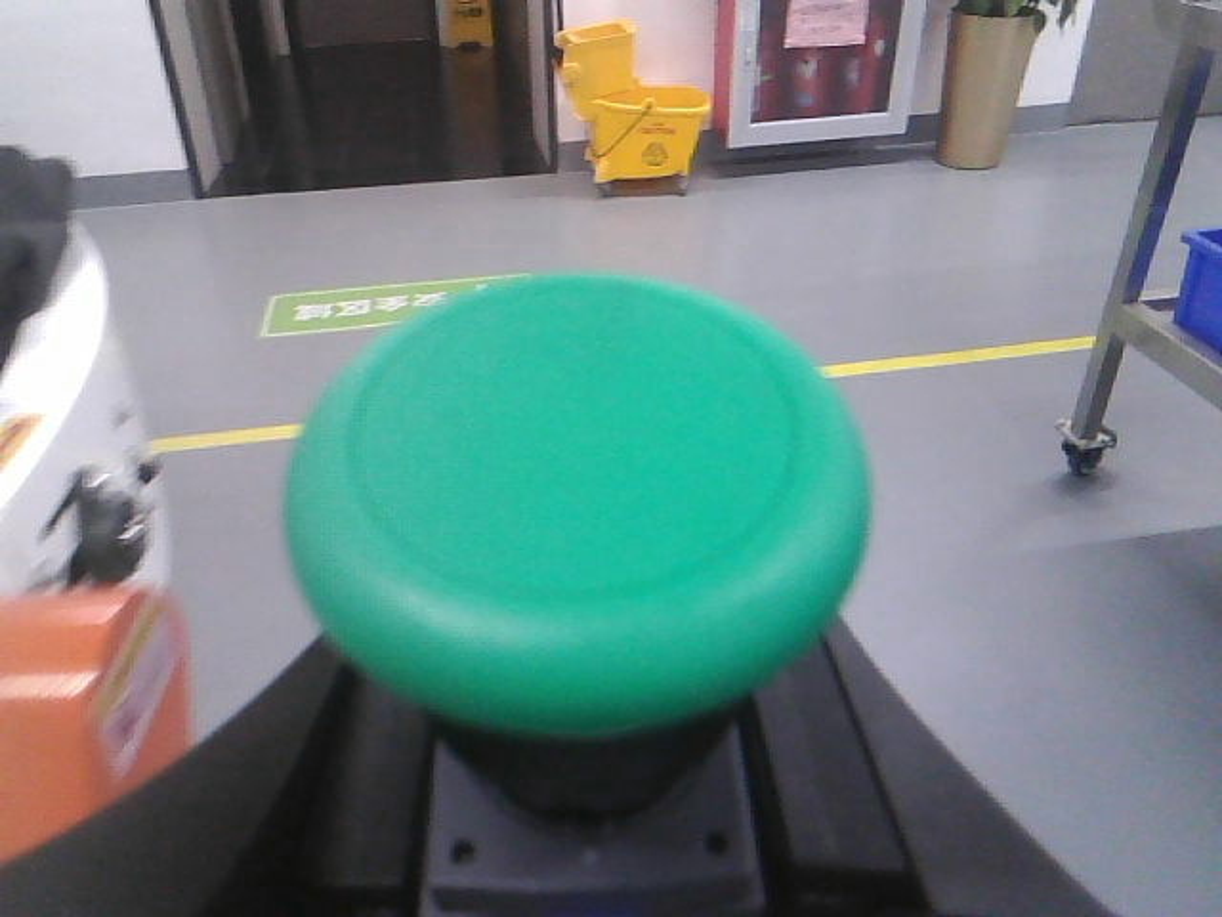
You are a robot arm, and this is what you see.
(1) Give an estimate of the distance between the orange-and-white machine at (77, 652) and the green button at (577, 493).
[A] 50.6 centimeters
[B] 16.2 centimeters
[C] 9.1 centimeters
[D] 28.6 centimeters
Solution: A
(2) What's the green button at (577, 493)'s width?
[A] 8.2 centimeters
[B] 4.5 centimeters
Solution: B
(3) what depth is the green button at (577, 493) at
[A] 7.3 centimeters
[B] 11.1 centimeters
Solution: A
